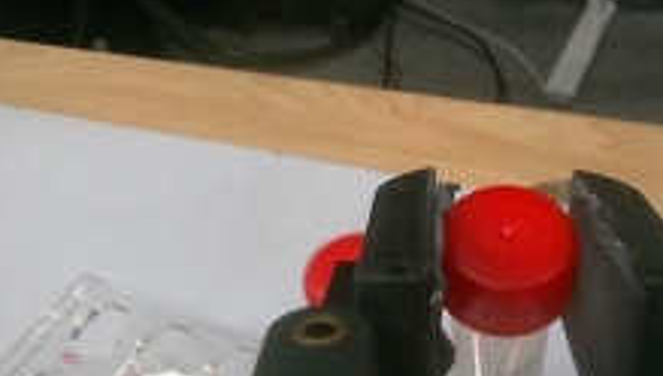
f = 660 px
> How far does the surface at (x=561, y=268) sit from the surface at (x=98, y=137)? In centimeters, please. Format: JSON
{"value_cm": 38.0}
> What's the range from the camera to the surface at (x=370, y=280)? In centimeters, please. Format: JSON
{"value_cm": 6.9}
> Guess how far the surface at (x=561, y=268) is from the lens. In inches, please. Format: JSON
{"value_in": 3.0}
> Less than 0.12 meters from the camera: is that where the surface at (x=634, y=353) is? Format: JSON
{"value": true}
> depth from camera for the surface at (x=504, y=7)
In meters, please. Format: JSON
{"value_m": 1.739}
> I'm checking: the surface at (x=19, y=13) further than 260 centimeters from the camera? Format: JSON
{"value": false}
